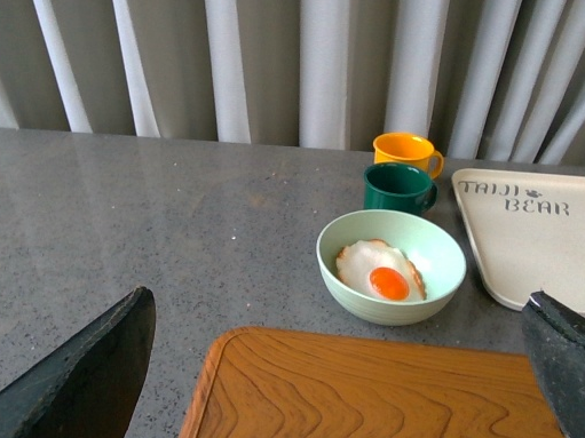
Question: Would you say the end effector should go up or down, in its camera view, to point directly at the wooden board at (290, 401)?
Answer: down

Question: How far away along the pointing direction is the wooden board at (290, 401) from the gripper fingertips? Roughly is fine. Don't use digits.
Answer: thirteen centimetres

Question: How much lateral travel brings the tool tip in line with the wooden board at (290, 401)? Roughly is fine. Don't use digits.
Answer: left one centimetre

